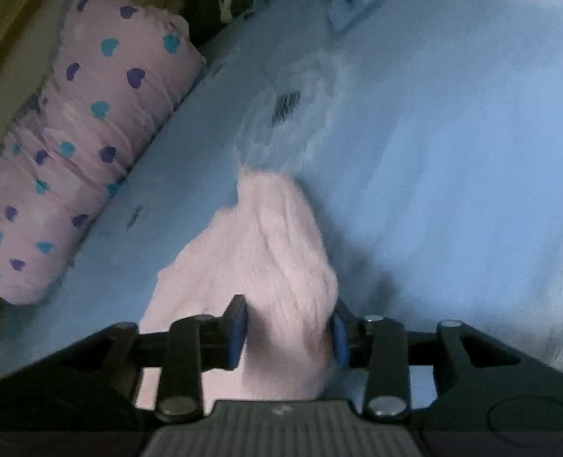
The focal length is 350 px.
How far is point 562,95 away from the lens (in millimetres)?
143

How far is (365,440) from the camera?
4.8 cm

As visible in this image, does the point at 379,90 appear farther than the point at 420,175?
Yes

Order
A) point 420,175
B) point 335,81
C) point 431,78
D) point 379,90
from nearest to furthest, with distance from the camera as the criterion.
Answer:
point 420,175 < point 431,78 < point 379,90 < point 335,81

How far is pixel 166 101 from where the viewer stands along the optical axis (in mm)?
739

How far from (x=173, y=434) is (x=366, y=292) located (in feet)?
0.510

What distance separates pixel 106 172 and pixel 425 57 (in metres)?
0.722

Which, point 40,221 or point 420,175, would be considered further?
point 40,221

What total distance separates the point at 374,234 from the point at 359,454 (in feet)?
0.555

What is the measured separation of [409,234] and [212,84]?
59.7cm

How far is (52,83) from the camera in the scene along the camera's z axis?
671 mm

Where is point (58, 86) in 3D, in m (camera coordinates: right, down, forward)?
(-0.511, -0.320, 0.656)

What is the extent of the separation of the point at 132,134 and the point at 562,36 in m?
0.779

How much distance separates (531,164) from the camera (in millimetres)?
147

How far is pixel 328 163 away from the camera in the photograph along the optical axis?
0.892 ft

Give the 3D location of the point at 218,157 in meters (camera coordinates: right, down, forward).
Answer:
(-0.078, -0.089, 0.439)

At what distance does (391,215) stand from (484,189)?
0.193 ft

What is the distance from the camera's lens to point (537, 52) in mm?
164

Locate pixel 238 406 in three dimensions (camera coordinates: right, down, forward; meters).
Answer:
(-0.008, 0.032, 0.058)

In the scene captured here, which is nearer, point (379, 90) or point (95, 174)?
point (379, 90)

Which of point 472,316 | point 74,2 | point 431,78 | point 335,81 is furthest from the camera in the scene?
point 74,2

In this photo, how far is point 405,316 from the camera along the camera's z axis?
6.56 inches

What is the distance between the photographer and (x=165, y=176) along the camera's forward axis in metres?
0.582
